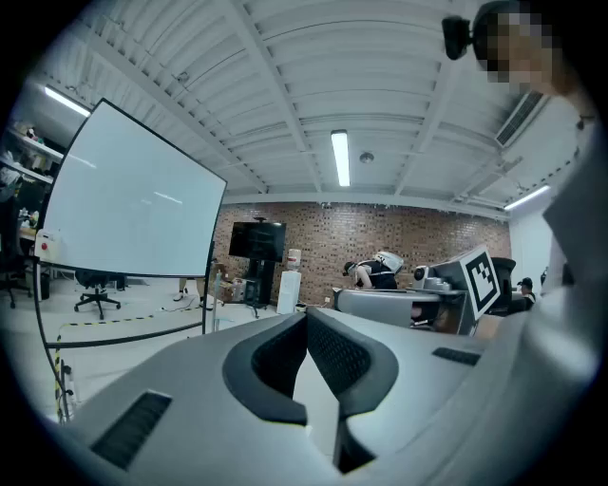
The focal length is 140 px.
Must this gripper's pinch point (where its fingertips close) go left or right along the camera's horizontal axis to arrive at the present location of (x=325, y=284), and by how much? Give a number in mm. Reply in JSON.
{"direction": "right", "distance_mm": 398}

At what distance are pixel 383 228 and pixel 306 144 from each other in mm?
2082

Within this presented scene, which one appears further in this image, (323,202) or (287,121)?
(323,202)

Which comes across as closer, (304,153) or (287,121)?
(287,121)

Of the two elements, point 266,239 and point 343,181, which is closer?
point 343,181

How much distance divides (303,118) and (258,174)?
181.3 centimetres

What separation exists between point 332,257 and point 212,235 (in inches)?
87.55

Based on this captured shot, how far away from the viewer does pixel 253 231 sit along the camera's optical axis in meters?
2.60

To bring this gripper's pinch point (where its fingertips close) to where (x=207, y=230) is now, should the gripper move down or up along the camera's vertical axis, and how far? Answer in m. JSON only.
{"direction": "up", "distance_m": 0.146}

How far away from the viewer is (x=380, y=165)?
219.8 centimetres

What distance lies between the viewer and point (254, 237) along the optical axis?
2578 mm

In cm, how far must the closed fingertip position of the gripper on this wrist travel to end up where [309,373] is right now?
155.1

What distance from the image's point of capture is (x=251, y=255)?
2539 mm

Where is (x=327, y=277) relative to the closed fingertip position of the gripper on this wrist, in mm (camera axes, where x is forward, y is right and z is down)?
(2690, 435, 673)

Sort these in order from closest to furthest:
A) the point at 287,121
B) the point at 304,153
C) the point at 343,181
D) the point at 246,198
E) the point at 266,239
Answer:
the point at 287,121
the point at 304,153
the point at 343,181
the point at 266,239
the point at 246,198

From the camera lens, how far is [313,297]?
2803 mm

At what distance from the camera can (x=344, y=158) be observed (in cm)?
167.2

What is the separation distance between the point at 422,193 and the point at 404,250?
4.475ft

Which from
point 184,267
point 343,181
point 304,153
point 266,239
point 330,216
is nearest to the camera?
point 184,267

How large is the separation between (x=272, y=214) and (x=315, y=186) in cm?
123.1

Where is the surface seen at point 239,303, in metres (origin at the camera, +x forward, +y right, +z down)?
(2.612, -1.308, 1.247)

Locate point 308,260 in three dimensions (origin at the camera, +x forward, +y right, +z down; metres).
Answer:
(2.966, 0.067, 0.400)

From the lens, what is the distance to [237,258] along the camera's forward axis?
11.339 feet

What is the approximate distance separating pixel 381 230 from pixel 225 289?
335.0 cm

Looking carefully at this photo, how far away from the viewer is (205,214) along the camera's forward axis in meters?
1.01

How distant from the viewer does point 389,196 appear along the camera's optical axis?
2713mm

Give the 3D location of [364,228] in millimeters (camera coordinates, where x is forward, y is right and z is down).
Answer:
(2762, 1191, -265)
